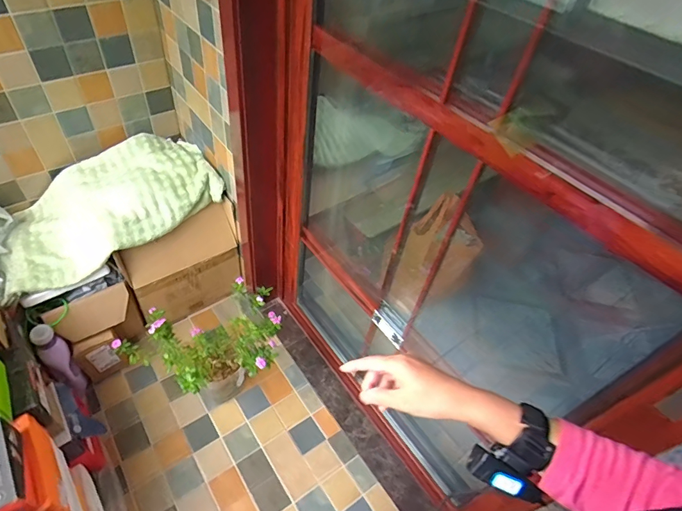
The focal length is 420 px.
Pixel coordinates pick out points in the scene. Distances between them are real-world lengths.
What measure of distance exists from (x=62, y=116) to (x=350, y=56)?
1093mm

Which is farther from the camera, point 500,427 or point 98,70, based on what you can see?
point 98,70

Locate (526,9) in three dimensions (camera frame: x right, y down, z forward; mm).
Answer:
(837, -1118, 1982)

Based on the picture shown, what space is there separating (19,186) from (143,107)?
0.527m

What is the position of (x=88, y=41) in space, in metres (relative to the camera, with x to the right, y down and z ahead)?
(-0.819, -0.694, 1.296)

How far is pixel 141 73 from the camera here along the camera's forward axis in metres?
1.463

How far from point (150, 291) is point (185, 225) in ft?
0.897

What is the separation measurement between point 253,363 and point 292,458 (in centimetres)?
45.8

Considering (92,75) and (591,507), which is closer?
(591,507)

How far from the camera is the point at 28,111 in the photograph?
1.309m

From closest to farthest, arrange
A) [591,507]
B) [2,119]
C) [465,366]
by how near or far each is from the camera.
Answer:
[591,507] < [2,119] < [465,366]

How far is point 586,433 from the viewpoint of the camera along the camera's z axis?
1.392 feet

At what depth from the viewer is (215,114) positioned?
1302mm

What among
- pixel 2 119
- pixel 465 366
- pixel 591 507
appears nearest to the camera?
pixel 591 507

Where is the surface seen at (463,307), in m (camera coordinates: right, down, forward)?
(0.558, 0.242, 1.993)

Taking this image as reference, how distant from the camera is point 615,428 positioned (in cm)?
69.7

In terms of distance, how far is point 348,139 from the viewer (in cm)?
182.9

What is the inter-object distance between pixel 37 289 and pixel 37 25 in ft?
2.599

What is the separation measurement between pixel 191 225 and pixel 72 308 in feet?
1.603

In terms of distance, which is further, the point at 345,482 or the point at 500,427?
the point at 345,482

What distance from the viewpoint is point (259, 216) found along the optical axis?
1.447 meters

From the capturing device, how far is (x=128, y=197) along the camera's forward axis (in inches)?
53.65

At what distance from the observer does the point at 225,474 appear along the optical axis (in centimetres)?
134.4
